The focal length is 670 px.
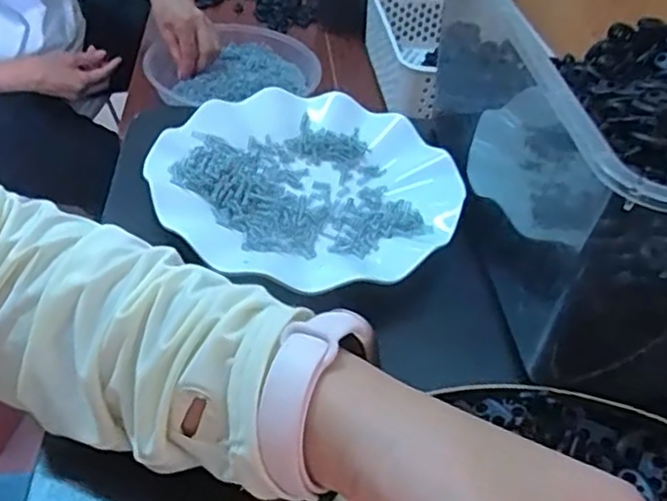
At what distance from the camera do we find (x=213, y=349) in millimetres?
237

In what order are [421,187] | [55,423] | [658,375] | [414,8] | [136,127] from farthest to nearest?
1. [414,8]
2. [136,127]
3. [421,187]
4. [658,375]
5. [55,423]

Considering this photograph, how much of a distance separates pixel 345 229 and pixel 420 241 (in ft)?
0.152

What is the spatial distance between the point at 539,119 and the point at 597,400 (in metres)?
0.211

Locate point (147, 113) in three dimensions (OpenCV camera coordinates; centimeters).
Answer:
(-25.8, -19.1, 90.7)

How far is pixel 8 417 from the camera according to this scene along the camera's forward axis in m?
1.177

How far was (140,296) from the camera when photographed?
0.835 feet

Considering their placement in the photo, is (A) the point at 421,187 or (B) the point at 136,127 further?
(B) the point at 136,127

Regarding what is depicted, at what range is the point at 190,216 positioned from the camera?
37.8 cm

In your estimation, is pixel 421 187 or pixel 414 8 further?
pixel 414 8

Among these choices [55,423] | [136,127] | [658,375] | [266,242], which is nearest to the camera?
[55,423]

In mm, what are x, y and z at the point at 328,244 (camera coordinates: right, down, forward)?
(-3, -4, 390)

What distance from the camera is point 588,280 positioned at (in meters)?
0.283

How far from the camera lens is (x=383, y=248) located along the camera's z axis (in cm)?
38.2

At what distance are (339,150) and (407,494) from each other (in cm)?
28.5

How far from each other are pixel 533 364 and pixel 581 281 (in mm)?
72

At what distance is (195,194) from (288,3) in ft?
2.789

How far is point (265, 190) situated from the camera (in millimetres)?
412

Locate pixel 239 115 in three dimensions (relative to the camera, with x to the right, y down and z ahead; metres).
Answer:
(-0.065, -0.093, 0.454)

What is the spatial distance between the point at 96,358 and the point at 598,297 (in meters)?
0.202

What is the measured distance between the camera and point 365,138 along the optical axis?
45.8 centimetres

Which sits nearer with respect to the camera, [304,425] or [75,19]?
[304,425]

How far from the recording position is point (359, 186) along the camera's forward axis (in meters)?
0.434
